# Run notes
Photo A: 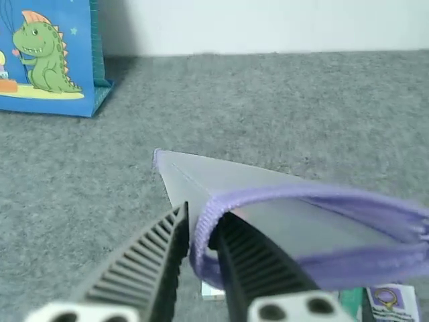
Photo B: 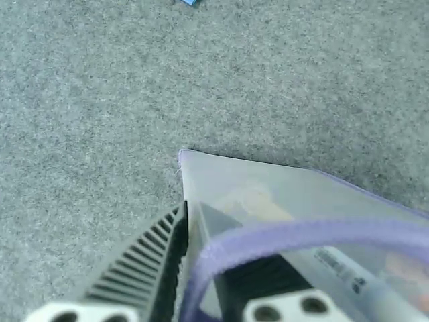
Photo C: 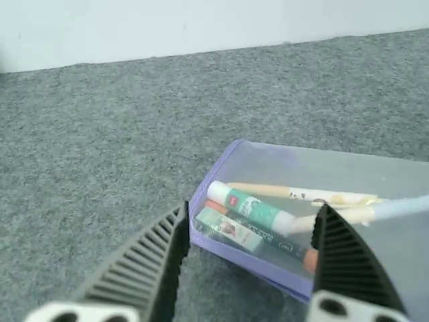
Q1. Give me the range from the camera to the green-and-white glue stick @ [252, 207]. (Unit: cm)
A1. 26.2 centimetres

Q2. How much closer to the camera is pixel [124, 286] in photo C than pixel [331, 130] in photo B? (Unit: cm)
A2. 21.5 centimetres

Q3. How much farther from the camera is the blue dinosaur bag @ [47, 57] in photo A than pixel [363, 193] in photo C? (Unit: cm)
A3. 9.6 centimetres

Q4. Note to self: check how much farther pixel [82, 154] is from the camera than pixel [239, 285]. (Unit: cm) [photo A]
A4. 28.6 centimetres

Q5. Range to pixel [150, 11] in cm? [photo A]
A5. 44.0 centimetres

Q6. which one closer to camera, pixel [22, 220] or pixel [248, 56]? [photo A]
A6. pixel [22, 220]

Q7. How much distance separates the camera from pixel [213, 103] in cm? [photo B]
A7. 29.9 centimetres

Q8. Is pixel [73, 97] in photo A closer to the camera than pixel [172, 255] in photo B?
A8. no

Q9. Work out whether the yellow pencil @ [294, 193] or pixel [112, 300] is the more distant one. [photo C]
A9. the yellow pencil @ [294, 193]

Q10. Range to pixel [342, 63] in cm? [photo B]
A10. 31.2 centimetres

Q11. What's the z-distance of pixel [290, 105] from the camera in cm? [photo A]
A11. 39.0 centimetres

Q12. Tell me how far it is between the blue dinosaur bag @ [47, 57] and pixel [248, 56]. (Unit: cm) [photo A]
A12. 27.9 centimetres

